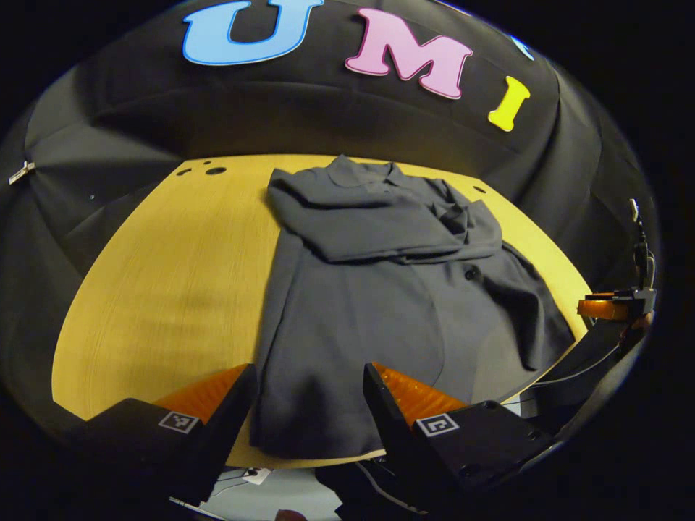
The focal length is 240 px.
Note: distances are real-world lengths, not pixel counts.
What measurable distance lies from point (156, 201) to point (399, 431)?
54.7 centimetres

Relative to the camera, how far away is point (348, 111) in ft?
1.64

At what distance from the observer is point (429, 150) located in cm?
65.8

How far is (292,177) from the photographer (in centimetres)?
34.9

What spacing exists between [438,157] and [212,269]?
0.78m

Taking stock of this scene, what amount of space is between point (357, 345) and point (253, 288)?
130 millimetres

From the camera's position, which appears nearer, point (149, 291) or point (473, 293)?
point (149, 291)

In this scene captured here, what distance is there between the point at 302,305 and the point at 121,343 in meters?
0.21

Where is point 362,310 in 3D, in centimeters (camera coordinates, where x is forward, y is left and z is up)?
(24.0, -1.7, -5.9)

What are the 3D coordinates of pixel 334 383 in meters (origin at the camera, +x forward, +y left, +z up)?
(0.175, 0.007, -0.121)

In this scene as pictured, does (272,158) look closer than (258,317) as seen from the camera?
No

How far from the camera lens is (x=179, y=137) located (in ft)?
1.40

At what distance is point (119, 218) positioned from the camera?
15.46 inches

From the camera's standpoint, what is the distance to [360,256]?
11.01 inches

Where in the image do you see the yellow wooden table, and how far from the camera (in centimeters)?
(177, 275), 22.4 centimeters

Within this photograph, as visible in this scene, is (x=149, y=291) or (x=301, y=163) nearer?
(x=149, y=291)

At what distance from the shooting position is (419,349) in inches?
8.42

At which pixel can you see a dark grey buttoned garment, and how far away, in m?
(358, 303), 0.245 m

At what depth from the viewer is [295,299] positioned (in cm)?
23.3
